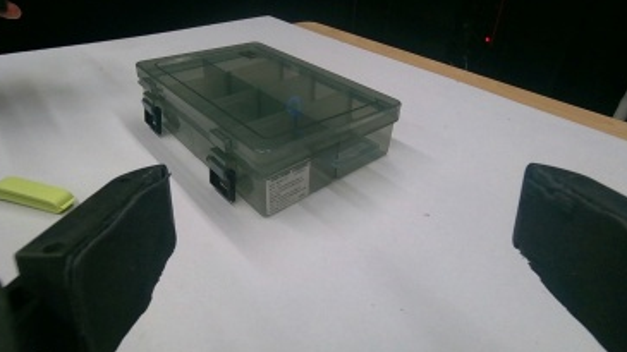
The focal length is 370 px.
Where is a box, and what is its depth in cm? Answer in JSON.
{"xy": [287, 145], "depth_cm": 22.0}
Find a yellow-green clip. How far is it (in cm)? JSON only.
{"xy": [31, 193], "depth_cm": 23.6}
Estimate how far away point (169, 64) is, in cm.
34.0
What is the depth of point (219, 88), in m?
0.339
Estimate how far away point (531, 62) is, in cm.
158.8
